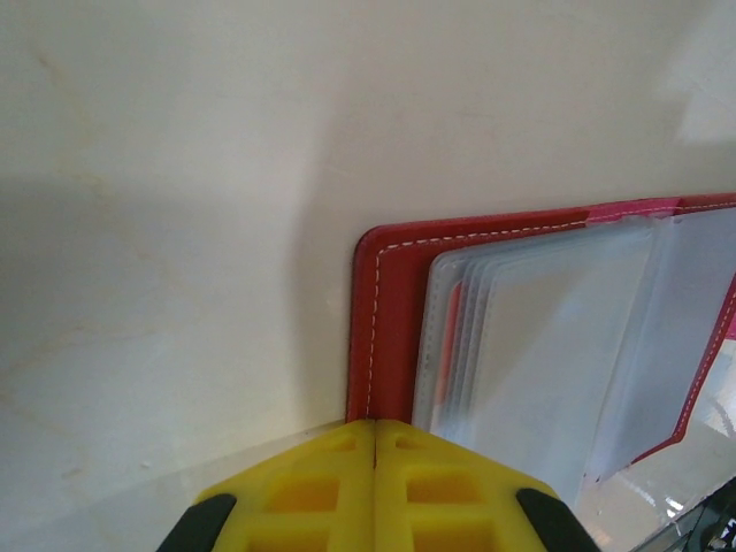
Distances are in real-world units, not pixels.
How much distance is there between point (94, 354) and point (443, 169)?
62mm

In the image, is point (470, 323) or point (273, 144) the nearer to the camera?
point (273, 144)

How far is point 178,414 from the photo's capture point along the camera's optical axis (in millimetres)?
71

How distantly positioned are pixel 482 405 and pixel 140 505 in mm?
68

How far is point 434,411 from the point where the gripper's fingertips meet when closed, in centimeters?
1.4

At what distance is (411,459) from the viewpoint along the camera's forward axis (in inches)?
2.88

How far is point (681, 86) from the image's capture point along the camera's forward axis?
11.1 centimetres

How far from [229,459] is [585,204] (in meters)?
0.095

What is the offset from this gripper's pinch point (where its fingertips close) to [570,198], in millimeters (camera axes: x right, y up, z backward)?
(45, 53, -10)

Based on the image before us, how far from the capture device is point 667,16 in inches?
3.86

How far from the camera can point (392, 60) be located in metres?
0.068

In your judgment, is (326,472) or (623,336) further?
(623,336)

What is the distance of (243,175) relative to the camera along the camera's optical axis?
6.3 cm

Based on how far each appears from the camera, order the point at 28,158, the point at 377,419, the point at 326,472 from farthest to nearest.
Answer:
1. the point at 377,419
2. the point at 326,472
3. the point at 28,158

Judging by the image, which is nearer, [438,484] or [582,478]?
[438,484]

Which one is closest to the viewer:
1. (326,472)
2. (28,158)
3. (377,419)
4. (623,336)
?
(28,158)

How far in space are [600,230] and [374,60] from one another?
0.230ft

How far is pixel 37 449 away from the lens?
0.202ft

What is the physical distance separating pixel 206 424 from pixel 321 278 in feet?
0.101

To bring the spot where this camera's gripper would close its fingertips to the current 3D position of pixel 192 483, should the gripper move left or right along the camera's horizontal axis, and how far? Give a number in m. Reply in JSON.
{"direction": "left", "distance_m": 0.032}

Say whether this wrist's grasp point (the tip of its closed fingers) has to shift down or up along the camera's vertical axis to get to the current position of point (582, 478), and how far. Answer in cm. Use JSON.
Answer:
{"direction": "down", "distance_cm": 3.1}

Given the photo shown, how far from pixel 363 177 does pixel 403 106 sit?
0.51 inches

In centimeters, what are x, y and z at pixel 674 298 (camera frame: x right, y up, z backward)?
(9.6, -0.7, -14.0)

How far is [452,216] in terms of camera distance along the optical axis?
0.283 ft

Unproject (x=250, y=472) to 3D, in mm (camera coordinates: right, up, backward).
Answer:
(-19, -31, -70)

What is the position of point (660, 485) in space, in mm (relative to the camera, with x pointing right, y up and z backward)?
(149, -107, -228)

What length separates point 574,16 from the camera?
0.084 meters
